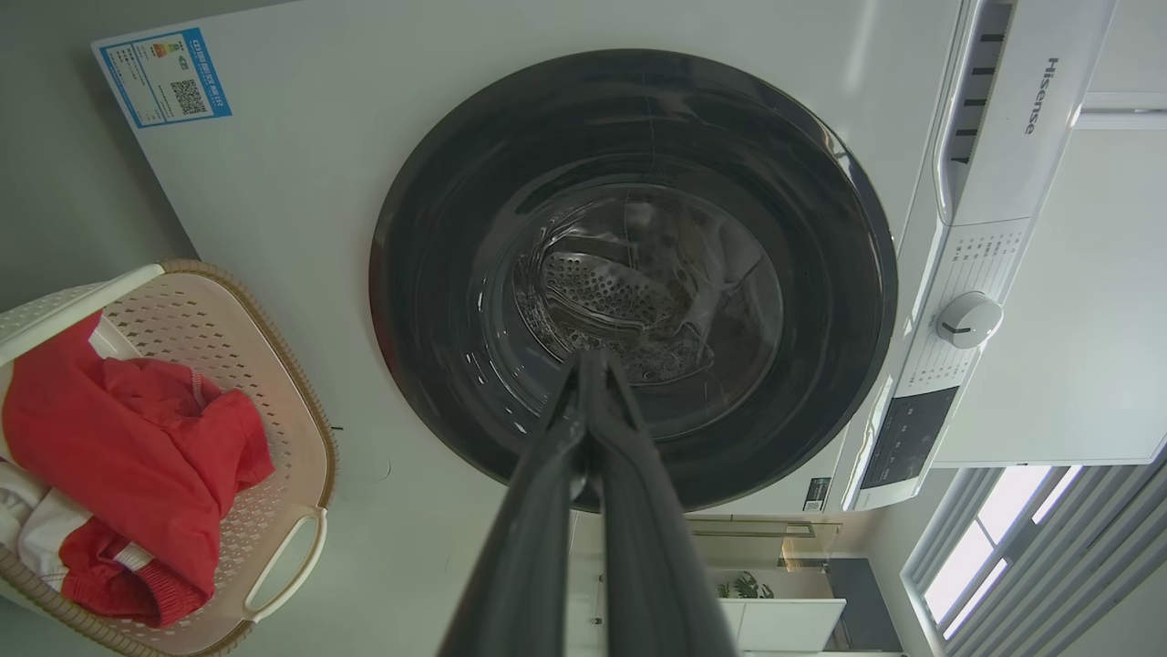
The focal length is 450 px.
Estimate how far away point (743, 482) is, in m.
0.509
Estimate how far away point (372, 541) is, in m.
0.796
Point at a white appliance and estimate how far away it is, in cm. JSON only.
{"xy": [330, 78], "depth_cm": 34.9}
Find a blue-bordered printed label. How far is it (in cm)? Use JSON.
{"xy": [160, 67], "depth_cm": 34.4}
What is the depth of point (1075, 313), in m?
0.501
